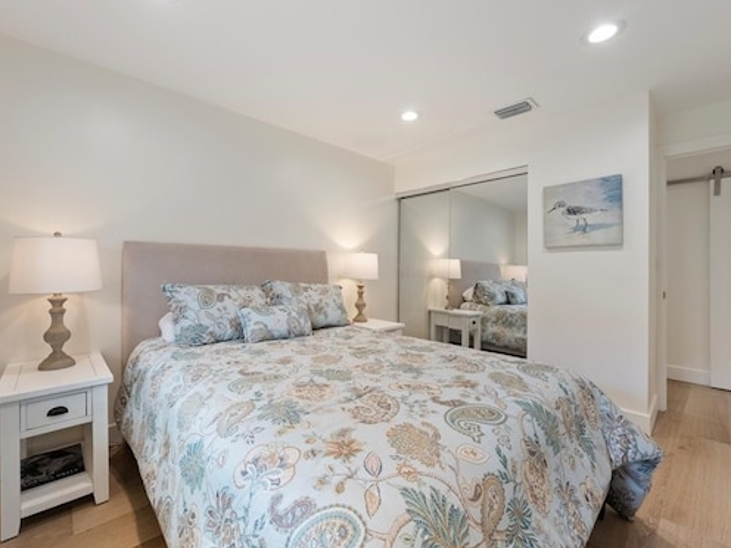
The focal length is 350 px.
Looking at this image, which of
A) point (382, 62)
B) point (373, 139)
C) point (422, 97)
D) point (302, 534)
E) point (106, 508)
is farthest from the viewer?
point (373, 139)

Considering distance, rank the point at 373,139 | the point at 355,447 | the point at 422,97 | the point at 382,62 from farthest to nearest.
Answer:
the point at 373,139, the point at 422,97, the point at 382,62, the point at 355,447

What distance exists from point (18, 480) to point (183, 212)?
168cm

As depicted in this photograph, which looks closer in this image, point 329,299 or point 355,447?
point 355,447

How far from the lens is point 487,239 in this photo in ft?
10.9

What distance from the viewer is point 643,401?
2461 millimetres

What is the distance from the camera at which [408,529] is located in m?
0.69

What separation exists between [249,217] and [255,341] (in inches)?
45.9

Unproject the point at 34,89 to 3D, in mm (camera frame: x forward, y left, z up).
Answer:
(1897, 1869, 1043)

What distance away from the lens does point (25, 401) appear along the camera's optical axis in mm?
1439

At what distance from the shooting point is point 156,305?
2251 mm

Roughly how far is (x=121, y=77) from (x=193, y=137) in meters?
0.52

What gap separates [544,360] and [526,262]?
800 millimetres

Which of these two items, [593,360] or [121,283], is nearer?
[121,283]

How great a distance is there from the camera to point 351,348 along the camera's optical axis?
1968 mm

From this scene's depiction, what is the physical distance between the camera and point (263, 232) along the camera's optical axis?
289 cm

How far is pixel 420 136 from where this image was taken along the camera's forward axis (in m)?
3.31

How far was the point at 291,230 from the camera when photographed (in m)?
3.08

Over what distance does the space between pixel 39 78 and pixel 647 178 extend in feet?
12.5

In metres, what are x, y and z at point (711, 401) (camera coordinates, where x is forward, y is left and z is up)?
(3.21, -2.98, -1.10)

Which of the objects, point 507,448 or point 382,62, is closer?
point 507,448

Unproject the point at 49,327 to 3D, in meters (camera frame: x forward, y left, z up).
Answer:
(1.86, 1.75, -0.30)

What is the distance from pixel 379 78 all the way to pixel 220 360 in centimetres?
196
